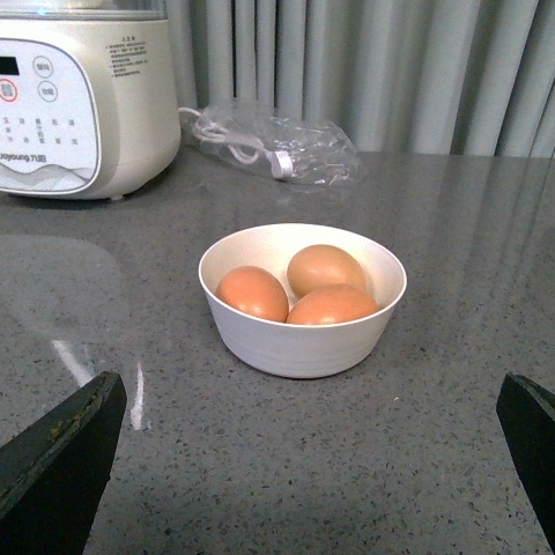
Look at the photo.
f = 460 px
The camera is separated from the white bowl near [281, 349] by 23 cm.
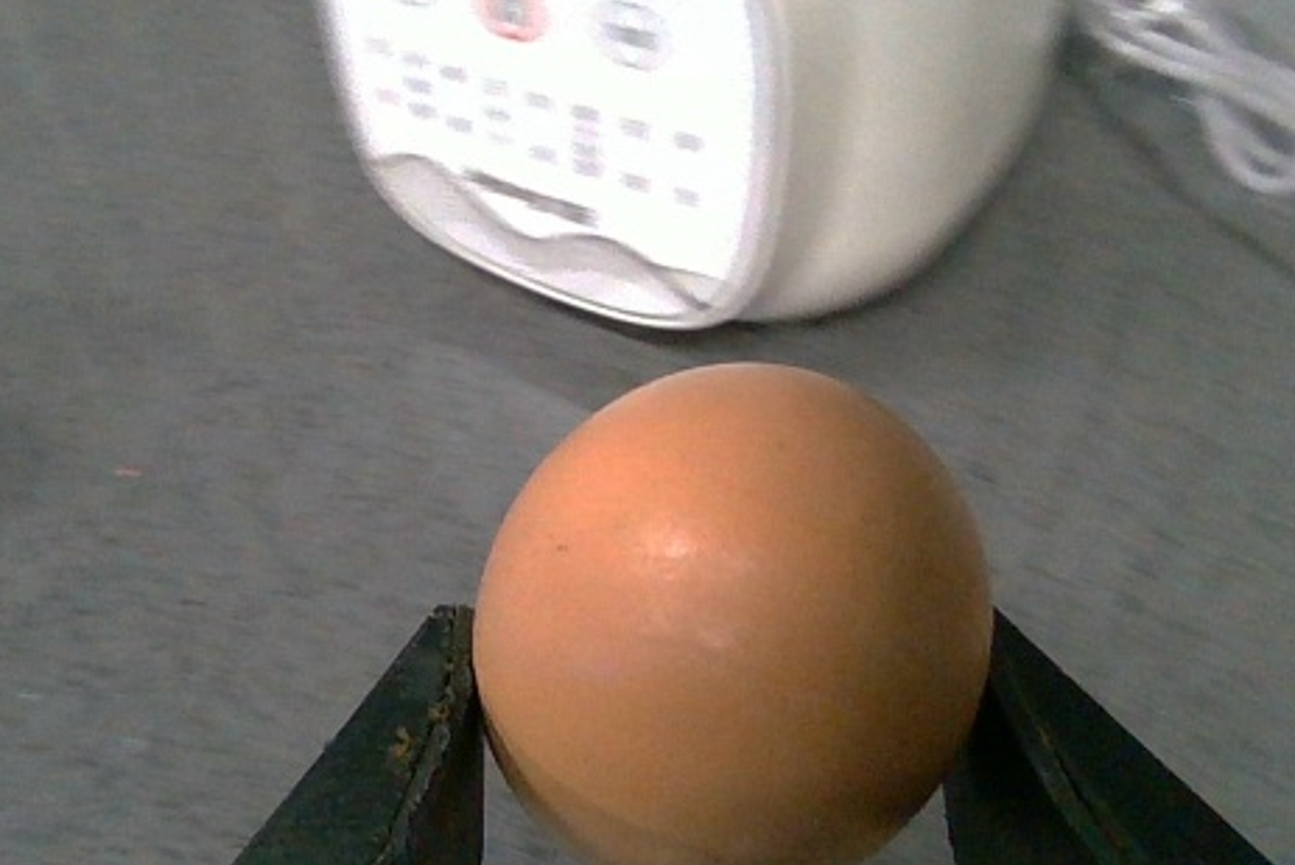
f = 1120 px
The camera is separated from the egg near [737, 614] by 7 cm.
